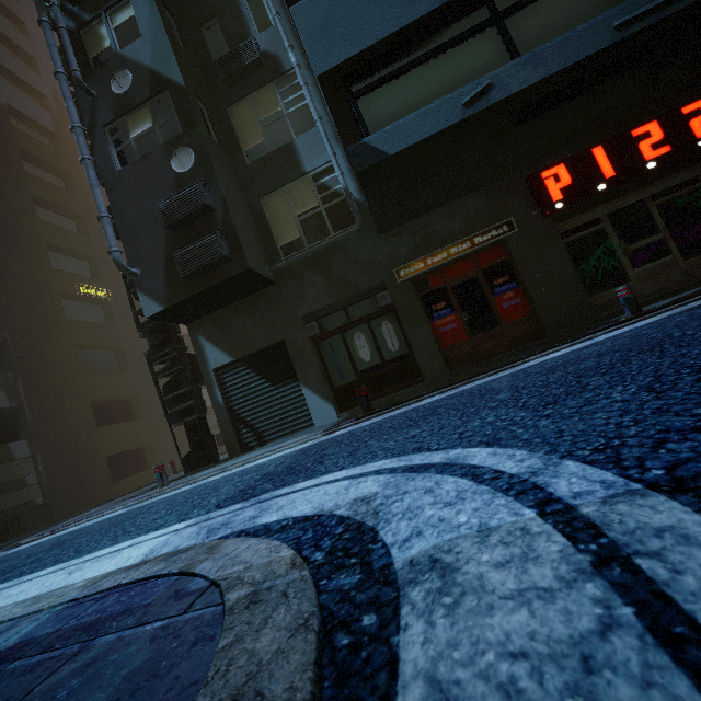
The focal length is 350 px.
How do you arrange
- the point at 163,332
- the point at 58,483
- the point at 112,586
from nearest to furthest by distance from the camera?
the point at 112,586 → the point at 163,332 → the point at 58,483

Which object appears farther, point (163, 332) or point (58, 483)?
point (58, 483)

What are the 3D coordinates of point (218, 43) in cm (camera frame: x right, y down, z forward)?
(-393, -914, 1043)

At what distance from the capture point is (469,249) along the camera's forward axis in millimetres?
8438

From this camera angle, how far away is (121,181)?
896 centimetres

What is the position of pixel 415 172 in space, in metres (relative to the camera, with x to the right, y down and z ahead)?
(1.26, -3.43, 6.76)

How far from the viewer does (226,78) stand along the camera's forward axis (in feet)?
32.1

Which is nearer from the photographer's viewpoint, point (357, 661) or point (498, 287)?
point (357, 661)

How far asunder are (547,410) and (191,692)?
6.99 ft

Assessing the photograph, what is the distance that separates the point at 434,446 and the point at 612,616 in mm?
1752

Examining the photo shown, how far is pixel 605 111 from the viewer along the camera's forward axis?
282 inches

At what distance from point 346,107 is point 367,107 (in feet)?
3.46

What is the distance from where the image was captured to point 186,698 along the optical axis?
812 millimetres

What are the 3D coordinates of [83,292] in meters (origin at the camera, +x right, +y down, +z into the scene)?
(-15.23, -3.28, 20.02)

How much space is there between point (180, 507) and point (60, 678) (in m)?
3.22

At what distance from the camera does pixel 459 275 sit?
28.6 ft

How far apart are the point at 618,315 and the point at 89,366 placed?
23.5 meters

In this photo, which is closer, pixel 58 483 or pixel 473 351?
pixel 473 351

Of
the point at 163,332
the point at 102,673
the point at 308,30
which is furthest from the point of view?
the point at 163,332

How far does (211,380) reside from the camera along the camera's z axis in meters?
9.84

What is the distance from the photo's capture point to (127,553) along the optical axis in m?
2.65

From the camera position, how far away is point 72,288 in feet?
64.1

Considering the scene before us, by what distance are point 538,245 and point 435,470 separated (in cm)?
810
